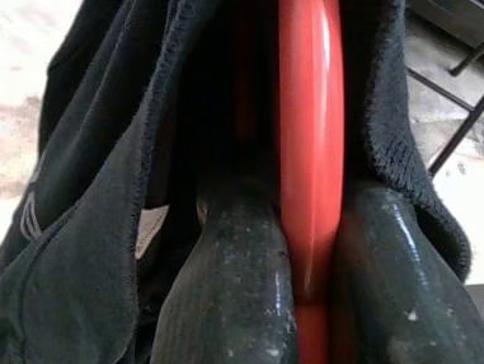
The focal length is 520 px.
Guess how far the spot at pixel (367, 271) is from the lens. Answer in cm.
approximately 6.4 centimetres

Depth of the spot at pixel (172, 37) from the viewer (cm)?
approximately 7.5 centimetres

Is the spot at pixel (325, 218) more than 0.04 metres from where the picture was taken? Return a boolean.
true

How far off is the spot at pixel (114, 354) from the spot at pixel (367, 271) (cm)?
approximately 7.5 centimetres

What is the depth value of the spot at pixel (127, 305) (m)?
approximately 0.101 metres

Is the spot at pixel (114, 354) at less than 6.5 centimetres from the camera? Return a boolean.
false

